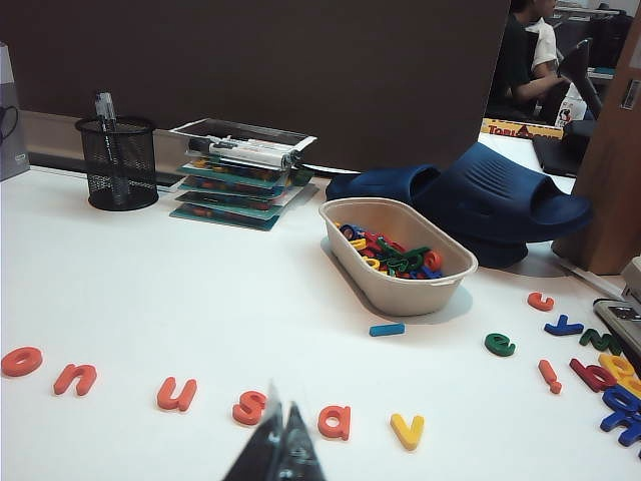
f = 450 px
### Determine how far the end effector tips are from the red letter at (21, 361). Use m.
0.318 m

